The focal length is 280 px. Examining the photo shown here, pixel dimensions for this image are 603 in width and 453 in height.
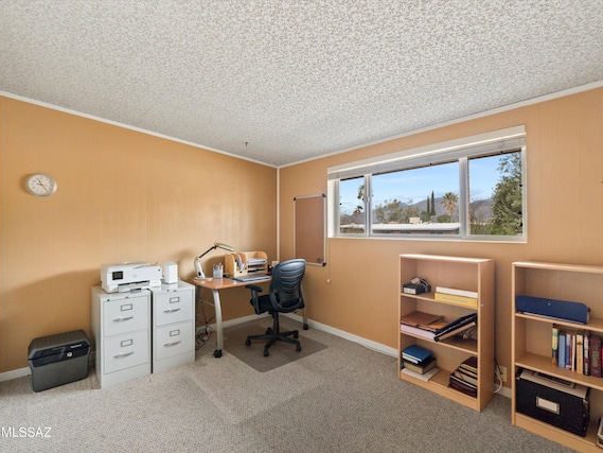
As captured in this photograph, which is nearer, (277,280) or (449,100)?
(449,100)

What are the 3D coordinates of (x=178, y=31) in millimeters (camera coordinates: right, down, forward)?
(-708, -1122, 1585)

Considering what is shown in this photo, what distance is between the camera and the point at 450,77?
202 centimetres

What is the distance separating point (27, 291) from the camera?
2.50 metres

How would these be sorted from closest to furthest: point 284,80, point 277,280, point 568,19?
point 568,19, point 284,80, point 277,280

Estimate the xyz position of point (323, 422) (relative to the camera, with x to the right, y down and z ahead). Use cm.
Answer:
(16, 143, 203)

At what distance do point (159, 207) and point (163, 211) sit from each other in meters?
0.07

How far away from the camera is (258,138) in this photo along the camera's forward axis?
11.0 feet

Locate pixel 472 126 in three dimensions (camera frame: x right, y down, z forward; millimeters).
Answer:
(1598, -936, 2626)

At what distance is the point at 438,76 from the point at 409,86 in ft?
0.67

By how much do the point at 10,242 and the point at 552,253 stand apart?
4562 mm

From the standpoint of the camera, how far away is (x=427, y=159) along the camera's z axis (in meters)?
2.95

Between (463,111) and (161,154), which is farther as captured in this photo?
(161,154)

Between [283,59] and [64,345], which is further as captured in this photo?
[64,345]

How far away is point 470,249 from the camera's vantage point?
8.64 ft

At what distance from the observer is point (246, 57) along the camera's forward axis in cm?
182

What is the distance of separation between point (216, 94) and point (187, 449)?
2.58m

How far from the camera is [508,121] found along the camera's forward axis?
2.42 m

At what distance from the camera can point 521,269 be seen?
90.4 inches

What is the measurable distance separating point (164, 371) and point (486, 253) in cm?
326

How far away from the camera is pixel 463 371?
2407 millimetres

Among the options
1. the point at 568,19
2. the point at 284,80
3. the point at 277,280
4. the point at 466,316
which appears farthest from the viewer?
the point at 277,280

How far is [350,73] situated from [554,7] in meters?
1.09
